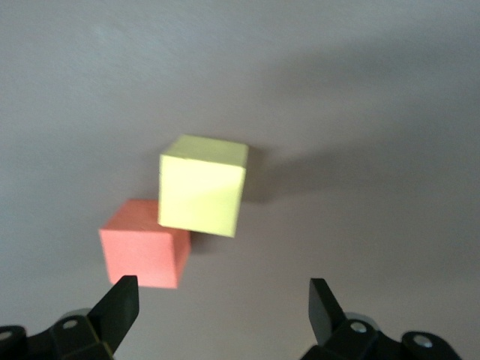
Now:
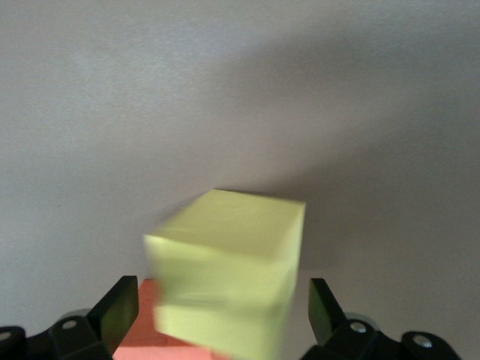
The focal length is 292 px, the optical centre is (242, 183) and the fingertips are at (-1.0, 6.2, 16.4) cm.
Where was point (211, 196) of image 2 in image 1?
[186, 137]
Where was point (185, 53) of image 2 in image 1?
[174, 37]
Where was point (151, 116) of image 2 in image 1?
[146, 78]
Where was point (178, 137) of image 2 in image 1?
[164, 95]
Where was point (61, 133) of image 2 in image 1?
[79, 82]
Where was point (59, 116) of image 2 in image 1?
[78, 69]
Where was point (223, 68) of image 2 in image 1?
[199, 51]
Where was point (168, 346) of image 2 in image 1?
[143, 231]
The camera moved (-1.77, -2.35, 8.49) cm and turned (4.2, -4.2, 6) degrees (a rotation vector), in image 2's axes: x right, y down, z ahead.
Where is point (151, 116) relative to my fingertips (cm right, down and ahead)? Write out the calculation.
Match in image 1: (146, 78)
Lens distortion: small, but the point shifts too little to triangulate reliably
Depth ≈ 17.3 cm
Right of the camera = (x - centre x) · depth / focal length = (151 - 242) · 17.3 / 292 = -5.4 cm
Down from the camera = (y - centre y) · depth / focal length = (116 - 183) · 17.3 / 292 = -4.0 cm
Offset = (right, down, depth) - fingertips = (-5.4, -4.0, 17.3) - (-1.0, 6.2, 16.4) = (-4.4, -10.2, 0.9) cm
Would the fingertips close on that exact spot? no
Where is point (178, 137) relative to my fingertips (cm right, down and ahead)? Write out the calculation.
Match in image 1: (164, 95)
Lens distortion: small
Corrected for the turn = (164, 95) rotated by (-4.2, 4.2, -6) degrees = (180, 126)
Parallax in y = 126 - 137 = -11 px
Pixels from centre = 126 - 183 = -57 px
Depth = (focal length · move down - pixels from centre · move ahead) / parallax = (292 · (-2.35) - (-57) · 8.49) / (-11) = (-686.2 - (-483.93)) / (-11) = -202.27 / (-11) = 18.4 cm
Right of the camera = (x - centre x) · depth / focal length = (178 - 242) · 18.4 / 292 = -4.0 cm
Down from the camera = (y - centre y) · depth / focal length = (137 - 183) · 18.4 / 292 = -2.9 cm
Offset = (right, down, depth) - fingertips = (-4.0, -2.9, 18.4) - (-1.0, 6.2, 16.4) = (-3.0, -9.1, 2.0) cm
Would the fingertips close on that exact spot? no
